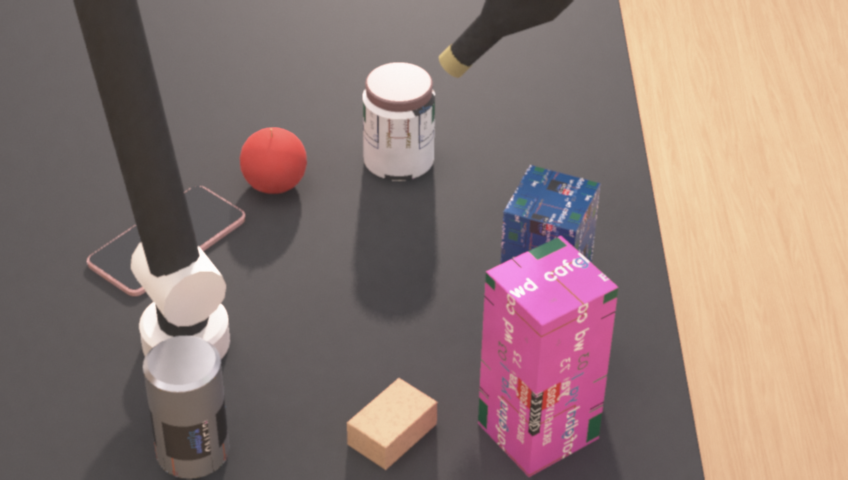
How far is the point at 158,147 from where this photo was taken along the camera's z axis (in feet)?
4.528

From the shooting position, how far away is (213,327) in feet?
5.086

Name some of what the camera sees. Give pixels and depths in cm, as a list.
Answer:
- can (187, 406): 139.1 cm
- box (392, 423): 146.9 cm

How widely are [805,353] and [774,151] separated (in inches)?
21.22

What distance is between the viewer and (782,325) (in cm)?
280.0

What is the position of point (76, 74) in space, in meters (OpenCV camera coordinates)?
(-0.405, -0.193, 1.901)

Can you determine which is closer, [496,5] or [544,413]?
[544,413]

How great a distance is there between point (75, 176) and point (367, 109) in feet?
1.077

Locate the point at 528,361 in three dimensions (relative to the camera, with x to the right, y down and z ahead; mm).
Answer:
(88, 103, 1379)

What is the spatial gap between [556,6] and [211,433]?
1.679 ft

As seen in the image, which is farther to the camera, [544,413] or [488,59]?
[488,59]

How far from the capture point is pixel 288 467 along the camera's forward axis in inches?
57.88

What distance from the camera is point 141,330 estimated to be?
1550 millimetres

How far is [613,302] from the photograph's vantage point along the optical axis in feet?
4.524

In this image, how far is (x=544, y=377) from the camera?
1.383m

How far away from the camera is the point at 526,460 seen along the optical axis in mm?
1456

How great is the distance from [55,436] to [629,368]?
1.778 ft

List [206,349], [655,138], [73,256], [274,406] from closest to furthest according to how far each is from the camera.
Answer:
[206,349] → [274,406] → [73,256] → [655,138]
